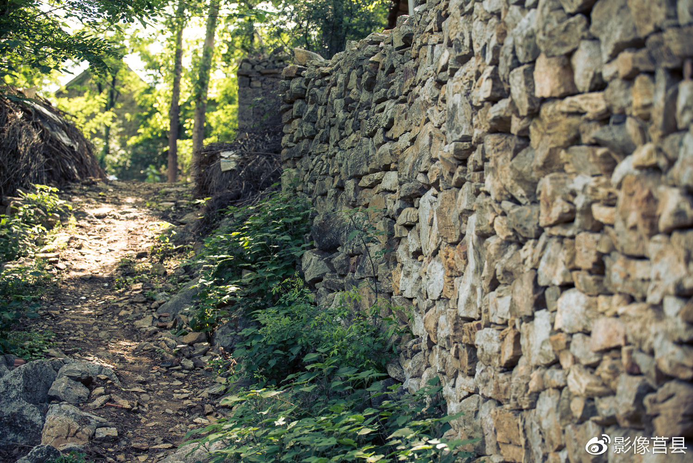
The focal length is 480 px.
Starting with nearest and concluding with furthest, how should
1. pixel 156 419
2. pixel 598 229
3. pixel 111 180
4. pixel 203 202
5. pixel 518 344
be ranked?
1. pixel 598 229
2. pixel 518 344
3. pixel 156 419
4. pixel 203 202
5. pixel 111 180

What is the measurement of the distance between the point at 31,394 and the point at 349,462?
2.88 metres

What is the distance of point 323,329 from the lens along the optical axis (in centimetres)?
379

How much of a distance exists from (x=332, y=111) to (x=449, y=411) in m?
3.57

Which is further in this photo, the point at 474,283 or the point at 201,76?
the point at 201,76

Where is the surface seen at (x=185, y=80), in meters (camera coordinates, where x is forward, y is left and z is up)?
(16.16, 5.39, 5.05)

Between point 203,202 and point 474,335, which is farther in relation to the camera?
point 203,202

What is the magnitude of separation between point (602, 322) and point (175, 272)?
254 inches

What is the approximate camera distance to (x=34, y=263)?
670cm

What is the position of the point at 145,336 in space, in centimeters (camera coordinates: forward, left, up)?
(546, 228, -118)

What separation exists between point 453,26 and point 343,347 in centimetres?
221

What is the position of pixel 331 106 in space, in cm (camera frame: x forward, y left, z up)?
(528, 16, 137)

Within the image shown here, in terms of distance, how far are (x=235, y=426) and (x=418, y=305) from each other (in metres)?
1.43

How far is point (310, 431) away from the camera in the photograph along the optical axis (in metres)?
2.66

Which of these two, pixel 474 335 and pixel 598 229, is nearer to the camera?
pixel 598 229

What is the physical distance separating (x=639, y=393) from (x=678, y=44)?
3.08 feet

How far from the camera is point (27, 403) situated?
3682 millimetres

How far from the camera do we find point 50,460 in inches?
121

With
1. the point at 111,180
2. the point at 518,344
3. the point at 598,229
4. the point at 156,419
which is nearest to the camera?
the point at 598,229

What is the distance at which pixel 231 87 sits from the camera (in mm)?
15891

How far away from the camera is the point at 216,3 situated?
7.71 metres

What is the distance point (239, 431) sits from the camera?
9.50 feet

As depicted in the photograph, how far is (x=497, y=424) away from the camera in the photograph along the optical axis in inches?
82.2
